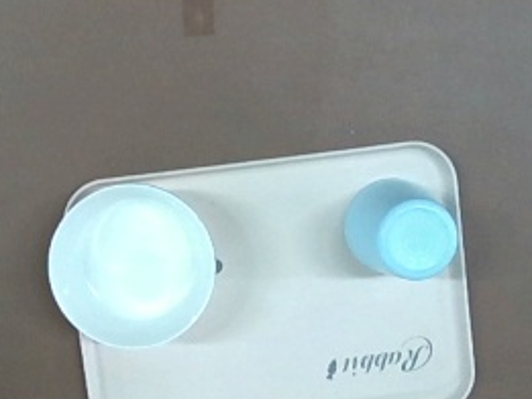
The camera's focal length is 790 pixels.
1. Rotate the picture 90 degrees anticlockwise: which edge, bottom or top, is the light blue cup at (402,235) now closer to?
top
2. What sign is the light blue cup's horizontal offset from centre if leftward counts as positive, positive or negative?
negative
